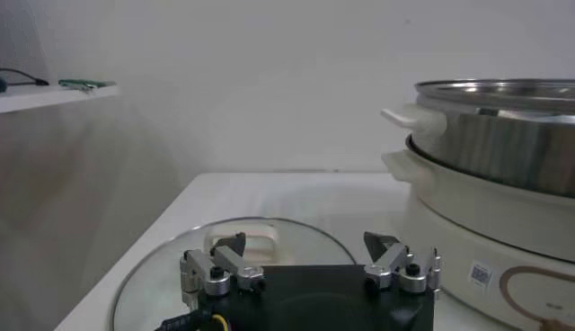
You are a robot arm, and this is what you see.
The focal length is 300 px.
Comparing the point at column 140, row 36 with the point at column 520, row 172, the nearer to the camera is the point at column 520, row 172.
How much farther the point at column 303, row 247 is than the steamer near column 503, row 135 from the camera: 18 cm.
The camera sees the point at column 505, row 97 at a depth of 23 cm.
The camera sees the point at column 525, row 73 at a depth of 60 cm.
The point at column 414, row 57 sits 61 cm from the camera.
